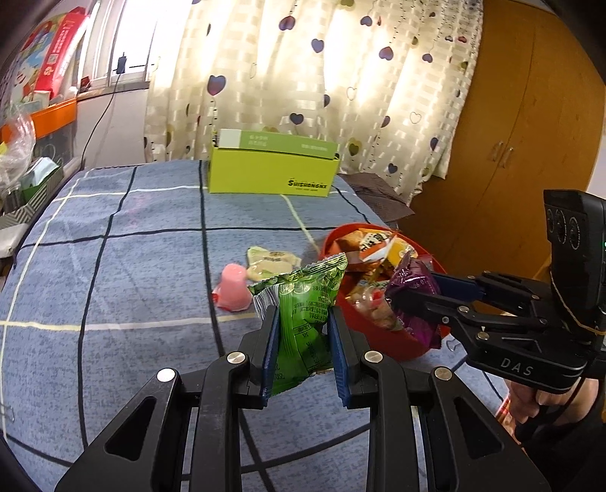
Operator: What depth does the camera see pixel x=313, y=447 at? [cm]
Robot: 15.4cm
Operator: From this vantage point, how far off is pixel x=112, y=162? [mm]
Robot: 559mm
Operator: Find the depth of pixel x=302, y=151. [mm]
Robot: 435mm
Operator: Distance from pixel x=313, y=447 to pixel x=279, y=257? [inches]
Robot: 9.0in
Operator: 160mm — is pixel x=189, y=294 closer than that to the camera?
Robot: no
